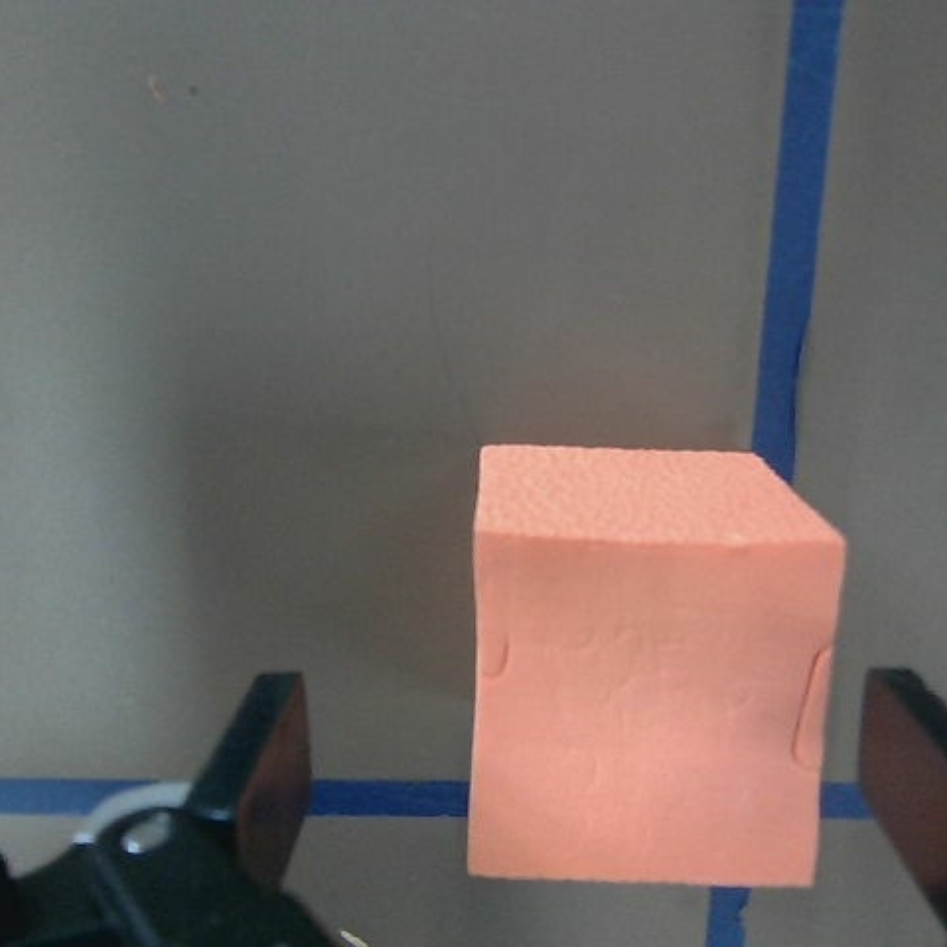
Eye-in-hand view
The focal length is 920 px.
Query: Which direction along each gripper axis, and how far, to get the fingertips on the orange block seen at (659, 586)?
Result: right 1.1 cm, up 2.3 cm, back 1.0 cm
